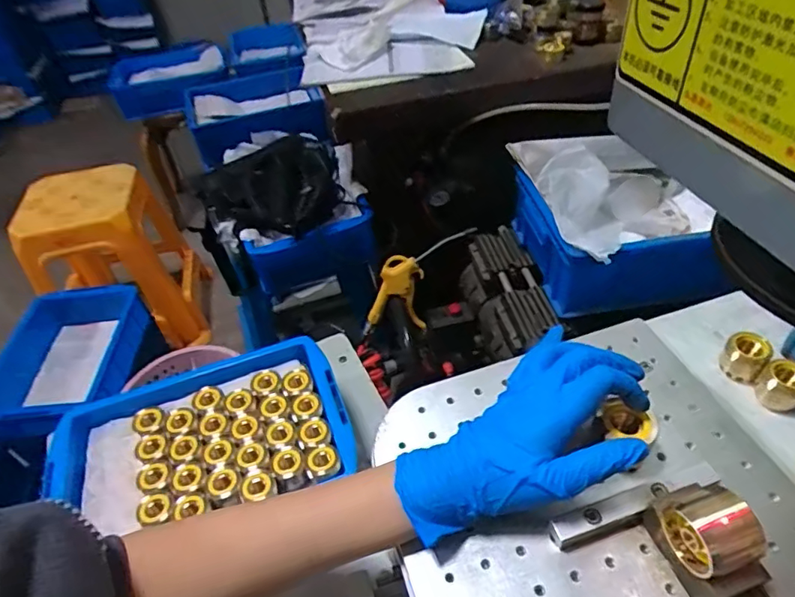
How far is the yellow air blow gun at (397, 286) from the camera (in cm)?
84.4
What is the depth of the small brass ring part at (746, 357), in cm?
41.6
